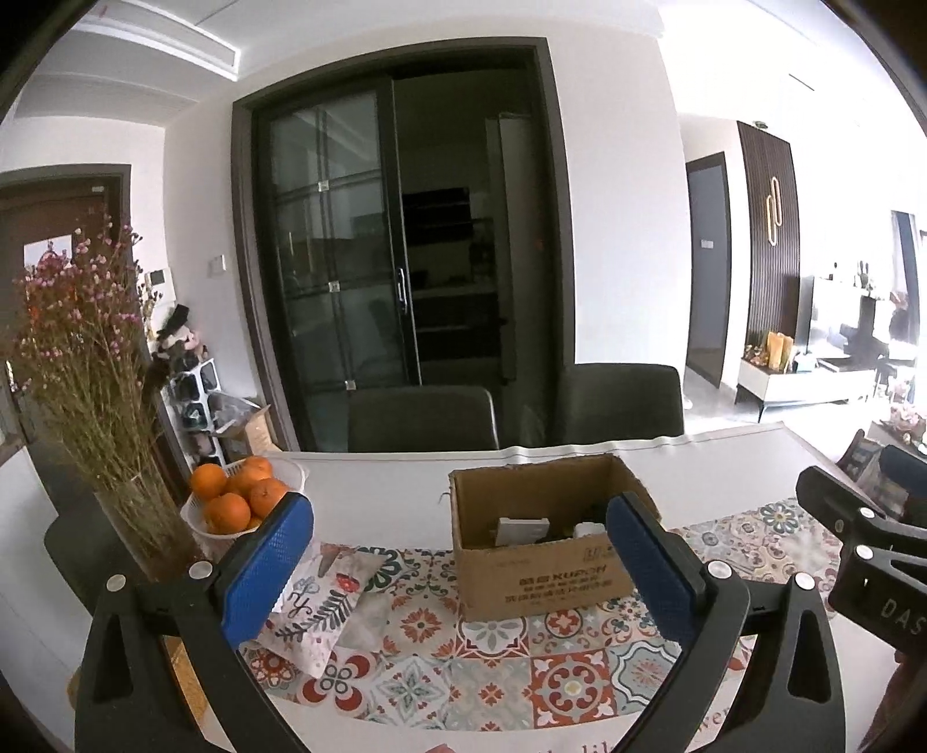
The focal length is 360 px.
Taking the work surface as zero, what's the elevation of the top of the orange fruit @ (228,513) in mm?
119 mm
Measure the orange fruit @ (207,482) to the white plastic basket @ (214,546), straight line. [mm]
127 mm
